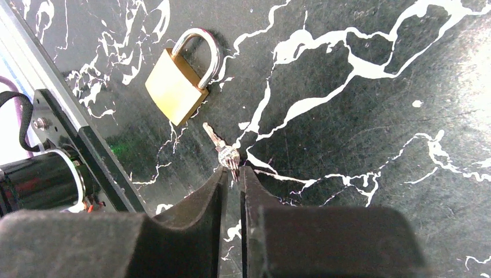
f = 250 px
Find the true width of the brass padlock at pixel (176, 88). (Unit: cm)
3.6 cm.

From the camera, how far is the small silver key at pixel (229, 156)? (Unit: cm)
15.4 cm.

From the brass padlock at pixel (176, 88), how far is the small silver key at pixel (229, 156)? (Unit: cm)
5.2 cm.

